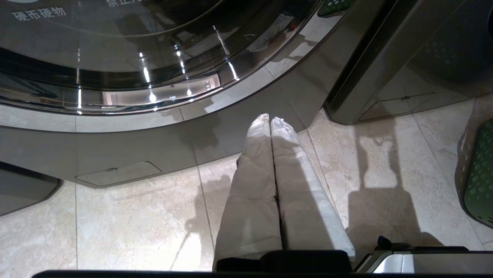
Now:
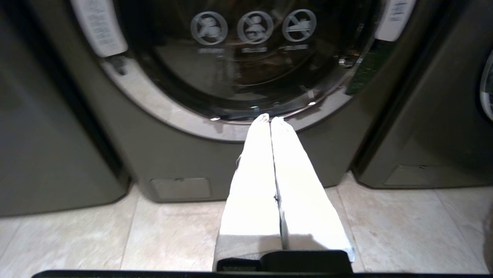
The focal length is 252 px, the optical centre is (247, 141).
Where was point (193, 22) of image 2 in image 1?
out of view
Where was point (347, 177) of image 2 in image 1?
[319, 115]
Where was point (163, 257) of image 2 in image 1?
[124, 249]
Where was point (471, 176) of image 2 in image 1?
[454, 96]
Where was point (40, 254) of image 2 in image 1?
out of view
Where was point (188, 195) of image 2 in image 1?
[133, 177]
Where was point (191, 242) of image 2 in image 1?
[151, 226]
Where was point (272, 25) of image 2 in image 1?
out of view
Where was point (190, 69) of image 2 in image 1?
[24, 51]
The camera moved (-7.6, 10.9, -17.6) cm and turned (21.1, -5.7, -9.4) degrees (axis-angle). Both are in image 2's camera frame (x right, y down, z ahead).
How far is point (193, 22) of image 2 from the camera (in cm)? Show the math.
In image 1: out of view, so can't triangulate
Estimated depth ≈ 39.1 cm
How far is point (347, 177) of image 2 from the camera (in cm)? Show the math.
In image 1: (319, 115)
Lens distortion: small
Without the rotation = (319, 115) rotated by (-21.1, 5.7, 9.4) degrees = (346, 226)
Disparity in y = 226 - 177 = 49 px
Pixels from centre = 226 - 141 = 85 px
Depth = (focal length * move down - pixels from centre * move ahead) / disparity = (252 * 10.9 - 85 * (-17.6)) / 49 = (2746.8 - (-1496)) / 49 = 4242.8 / 49 = 86.6 cm
